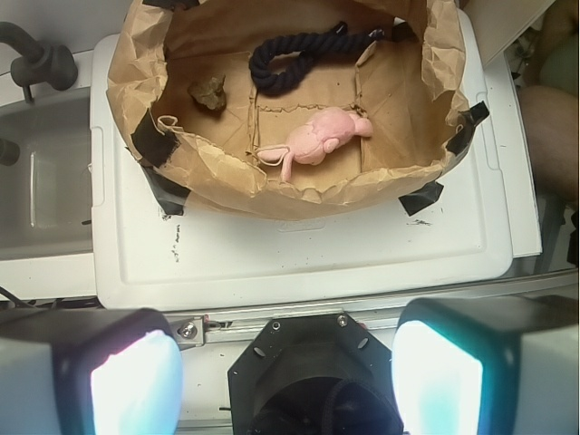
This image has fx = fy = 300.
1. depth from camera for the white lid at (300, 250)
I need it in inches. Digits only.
11.3
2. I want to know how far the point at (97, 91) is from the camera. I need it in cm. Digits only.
30.9
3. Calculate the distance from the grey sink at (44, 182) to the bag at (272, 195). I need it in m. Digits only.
0.290
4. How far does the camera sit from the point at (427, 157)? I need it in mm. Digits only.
274
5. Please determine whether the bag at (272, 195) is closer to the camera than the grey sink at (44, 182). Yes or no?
yes
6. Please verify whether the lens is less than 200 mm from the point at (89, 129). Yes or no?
no
